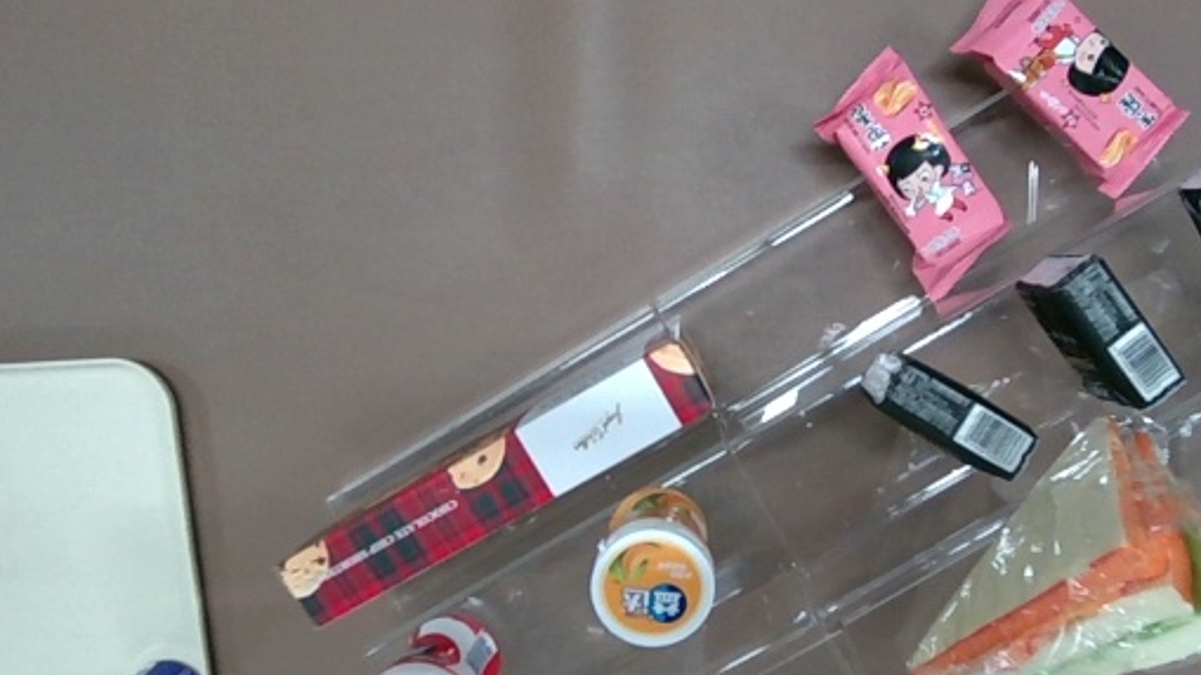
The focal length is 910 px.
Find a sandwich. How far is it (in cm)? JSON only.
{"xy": [1103, 581], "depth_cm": 33.0}
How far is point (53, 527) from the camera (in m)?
0.570
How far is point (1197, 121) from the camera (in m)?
0.535
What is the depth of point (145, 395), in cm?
55.6
